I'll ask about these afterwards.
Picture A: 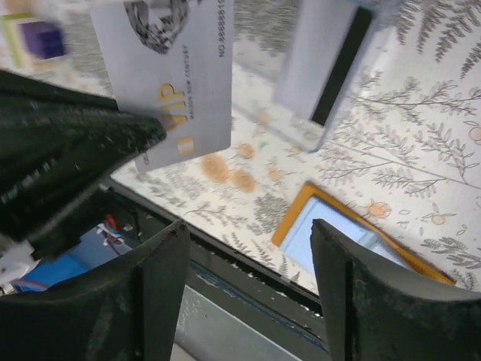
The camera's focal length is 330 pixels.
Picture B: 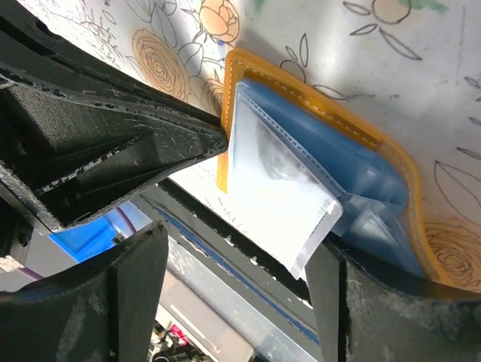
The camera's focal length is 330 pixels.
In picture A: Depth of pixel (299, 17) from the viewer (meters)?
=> 0.210
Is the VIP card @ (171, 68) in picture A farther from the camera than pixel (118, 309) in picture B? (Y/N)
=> Y
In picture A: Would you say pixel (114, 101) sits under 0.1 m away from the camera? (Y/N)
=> N
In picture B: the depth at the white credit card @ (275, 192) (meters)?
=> 0.129
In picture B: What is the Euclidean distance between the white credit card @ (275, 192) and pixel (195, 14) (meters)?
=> 0.072
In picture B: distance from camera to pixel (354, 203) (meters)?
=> 0.106
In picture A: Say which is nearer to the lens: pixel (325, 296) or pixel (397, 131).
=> pixel (325, 296)
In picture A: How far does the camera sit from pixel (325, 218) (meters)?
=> 0.307
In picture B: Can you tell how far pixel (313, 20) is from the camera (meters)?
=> 0.088
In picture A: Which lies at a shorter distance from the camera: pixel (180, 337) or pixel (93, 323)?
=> pixel (93, 323)
